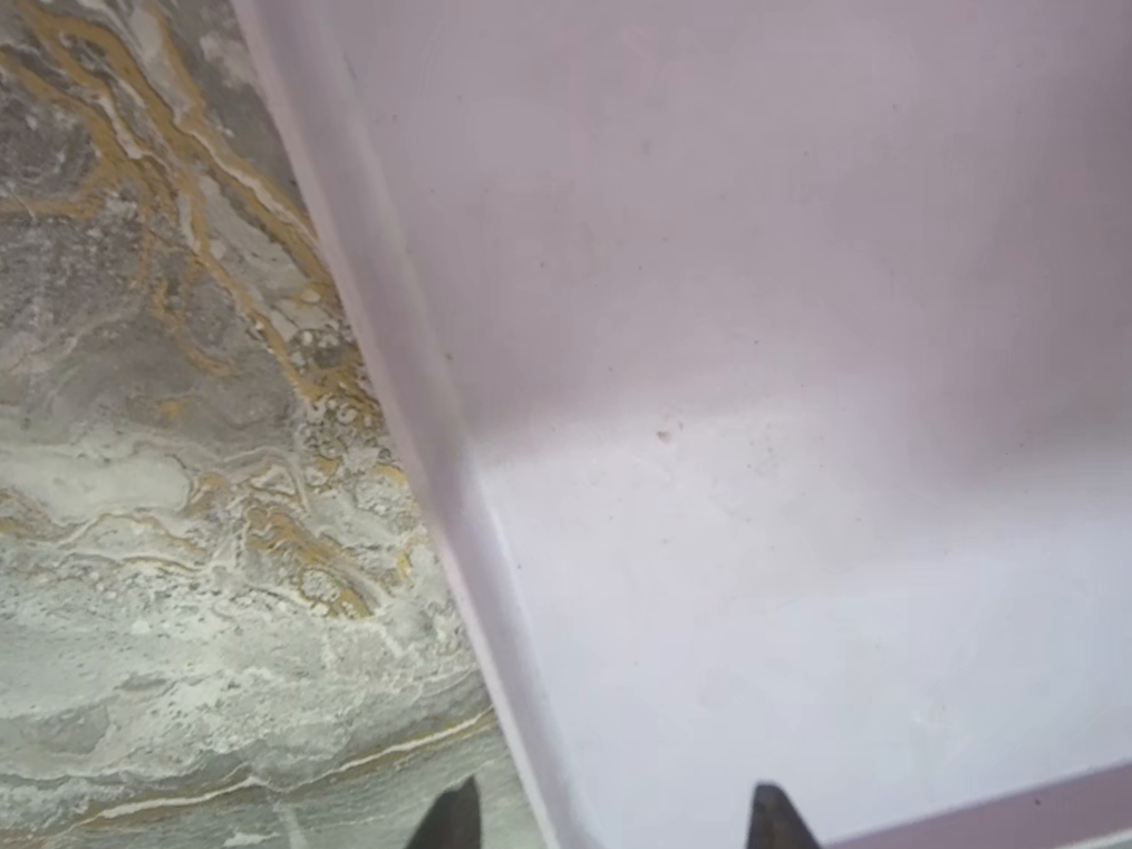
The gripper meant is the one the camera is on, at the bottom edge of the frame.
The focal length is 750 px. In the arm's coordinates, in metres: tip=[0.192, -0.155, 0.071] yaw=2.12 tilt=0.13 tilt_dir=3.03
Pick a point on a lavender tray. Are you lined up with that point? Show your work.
Lavender tray: pixel (825, 205)
Going straight down, the gripper lands at: (581, 552)
Error right in the picture ≈ 0.044 m
Error up in the picture ≈ 0.063 m
Picture right, in the arm's axes = (cos(yaw), sin(yaw)) = (cos(2.12), sin(2.12)) = (-0.522, 0.853)
Picture up, in the arm's axes = (-sin(yaw), cos(yaw)) = (-0.853, -0.522)
Move = error right × picture right + error up × picture up = 0.044 × (-0.522, 0.853) + 0.063 × (-0.853, -0.522) = (-0.077, 0.005) m
New position = tip + move = (0.192, -0.155) + (-0.077, 0.005) = (0.115, -0.150) m
Length of the move = √((-0.077)² + 0.005²) = 0.077 m
Lined up (within 0.02 m)? 0.077 ≥ 0.02, so no
